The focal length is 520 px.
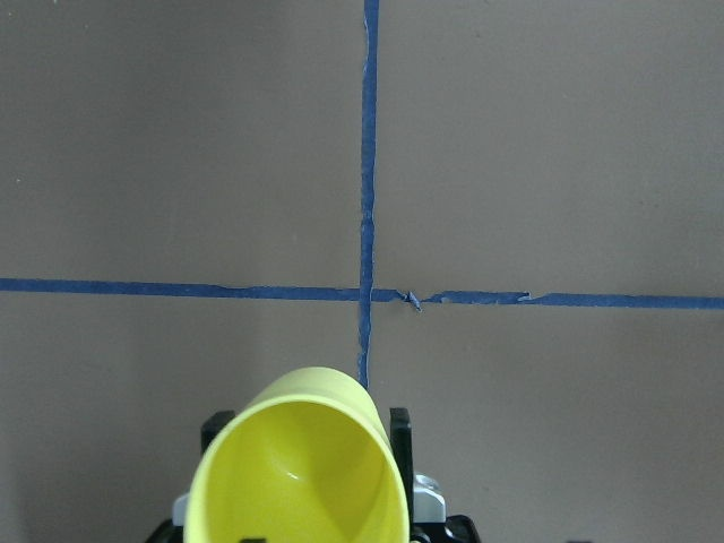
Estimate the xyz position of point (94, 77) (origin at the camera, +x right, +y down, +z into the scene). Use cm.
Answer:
(-18.9, -13.5, 36.7)

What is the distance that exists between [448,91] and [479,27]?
0.046m

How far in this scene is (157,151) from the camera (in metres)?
0.377

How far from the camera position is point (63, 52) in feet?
1.191

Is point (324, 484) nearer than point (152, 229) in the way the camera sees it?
Yes

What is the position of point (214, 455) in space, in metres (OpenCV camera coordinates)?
(-0.049, 0.061, 0.172)

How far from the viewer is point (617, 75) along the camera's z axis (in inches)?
14.47

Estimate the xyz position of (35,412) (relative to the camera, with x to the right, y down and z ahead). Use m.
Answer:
(-0.264, 0.115, 0.421)

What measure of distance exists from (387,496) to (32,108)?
36.2cm

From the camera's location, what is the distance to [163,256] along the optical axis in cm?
39.4

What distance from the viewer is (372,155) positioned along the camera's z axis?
0.379 meters

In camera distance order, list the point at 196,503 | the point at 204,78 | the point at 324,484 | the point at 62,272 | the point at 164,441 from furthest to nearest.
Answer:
the point at 164,441 → the point at 62,272 → the point at 204,78 → the point at 324,484 → the point at 196,503

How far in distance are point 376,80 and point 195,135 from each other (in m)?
0.135

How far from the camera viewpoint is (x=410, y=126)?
0.374 m

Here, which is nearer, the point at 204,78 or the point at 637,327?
the point at 204,78

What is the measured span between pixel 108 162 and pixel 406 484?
1.035 ft

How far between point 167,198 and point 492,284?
0.823 feet

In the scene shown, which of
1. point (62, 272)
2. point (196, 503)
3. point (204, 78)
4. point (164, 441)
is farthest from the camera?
point (164, 441)

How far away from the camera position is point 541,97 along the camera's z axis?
37.1 centimetres

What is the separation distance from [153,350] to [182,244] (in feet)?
0.290

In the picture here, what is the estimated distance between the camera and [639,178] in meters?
0.383

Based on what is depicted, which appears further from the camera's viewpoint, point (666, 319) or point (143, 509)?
point (143, 509)

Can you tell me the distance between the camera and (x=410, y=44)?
0.363m
